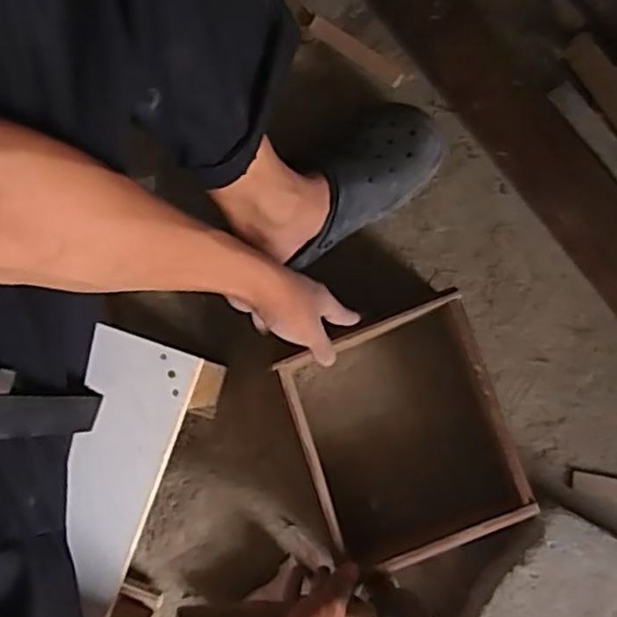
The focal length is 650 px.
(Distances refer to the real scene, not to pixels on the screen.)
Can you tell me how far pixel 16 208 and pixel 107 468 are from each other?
24.1 centimetres

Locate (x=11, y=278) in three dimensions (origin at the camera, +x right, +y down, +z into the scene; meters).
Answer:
(-0.156, -0.016, 0.345)

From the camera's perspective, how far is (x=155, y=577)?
69.4cm

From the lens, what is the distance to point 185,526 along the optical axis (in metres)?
0.703

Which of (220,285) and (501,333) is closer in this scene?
(220,285)

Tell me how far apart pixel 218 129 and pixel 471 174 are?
360mm

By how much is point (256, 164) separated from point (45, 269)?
25.0 cm

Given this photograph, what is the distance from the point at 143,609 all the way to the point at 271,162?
451mm

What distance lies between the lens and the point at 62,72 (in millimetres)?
370

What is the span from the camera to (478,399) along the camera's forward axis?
0.633 m

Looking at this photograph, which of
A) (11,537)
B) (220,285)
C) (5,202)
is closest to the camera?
(5,202)

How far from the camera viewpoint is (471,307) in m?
0.720

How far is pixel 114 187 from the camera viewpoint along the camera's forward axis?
36.7 cm

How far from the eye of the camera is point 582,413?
0.696m

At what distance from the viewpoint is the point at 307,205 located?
0.619 m

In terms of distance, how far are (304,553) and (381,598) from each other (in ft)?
0.379

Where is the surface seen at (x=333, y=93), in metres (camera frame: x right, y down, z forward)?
(0.028, -0.240, 0.711)

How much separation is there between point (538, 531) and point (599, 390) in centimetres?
17.4

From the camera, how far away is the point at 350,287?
74.3 cm

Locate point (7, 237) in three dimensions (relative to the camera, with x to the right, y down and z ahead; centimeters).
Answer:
(-14.8, -3.5, 32.3)

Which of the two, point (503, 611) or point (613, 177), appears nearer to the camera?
point (503, 611)

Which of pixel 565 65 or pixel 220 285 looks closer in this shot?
pixel 220 285

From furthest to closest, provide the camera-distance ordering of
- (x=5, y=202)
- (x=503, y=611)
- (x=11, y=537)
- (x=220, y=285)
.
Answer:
1. (x=503, y=611)
2. (x=220, y=285)
3. (x=11, y=537)
4. (x=5, y=202)
